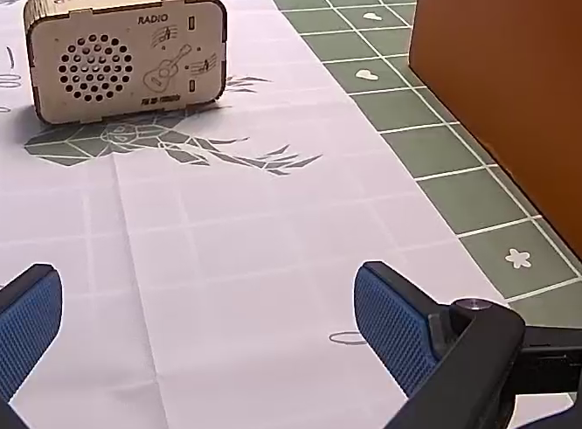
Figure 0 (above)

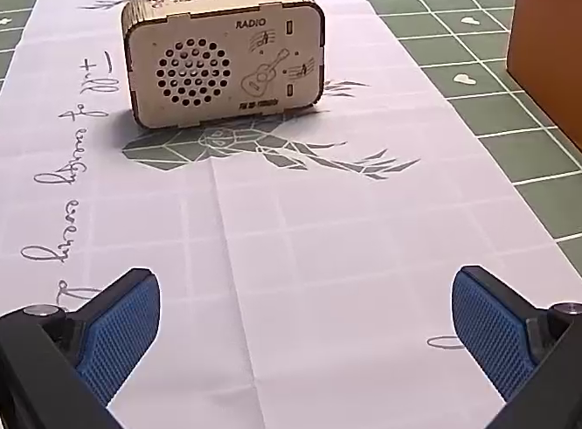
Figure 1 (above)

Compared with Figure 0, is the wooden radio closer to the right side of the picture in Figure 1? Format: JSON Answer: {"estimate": "yes"}
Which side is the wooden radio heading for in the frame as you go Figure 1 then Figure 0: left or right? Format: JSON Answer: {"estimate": "left"}
